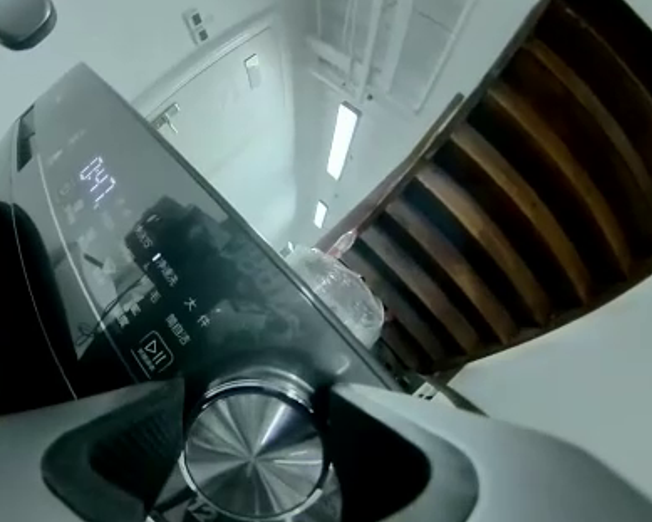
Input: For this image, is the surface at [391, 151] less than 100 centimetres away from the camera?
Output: no
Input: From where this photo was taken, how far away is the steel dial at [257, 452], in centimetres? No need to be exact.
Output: 7
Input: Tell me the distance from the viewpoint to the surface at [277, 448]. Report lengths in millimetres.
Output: 76
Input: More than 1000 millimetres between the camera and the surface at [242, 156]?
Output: yes
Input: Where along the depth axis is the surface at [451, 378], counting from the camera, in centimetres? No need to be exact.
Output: 191
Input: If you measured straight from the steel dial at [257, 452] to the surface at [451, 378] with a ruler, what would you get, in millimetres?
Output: 2276
